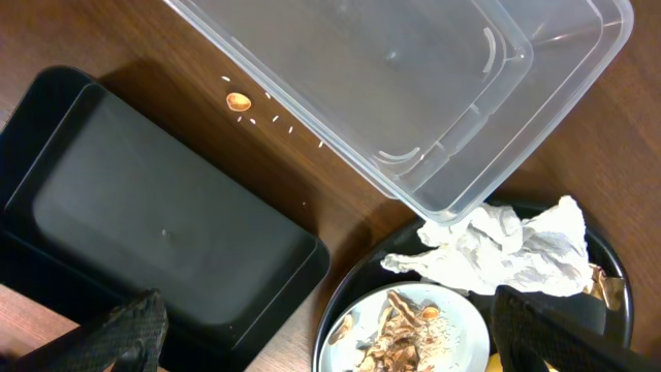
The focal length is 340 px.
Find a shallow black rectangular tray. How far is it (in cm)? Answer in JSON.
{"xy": [155, 227], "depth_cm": 31.6}
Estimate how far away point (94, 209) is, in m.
0.307
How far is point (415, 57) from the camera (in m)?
0.303
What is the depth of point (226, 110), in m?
0.299
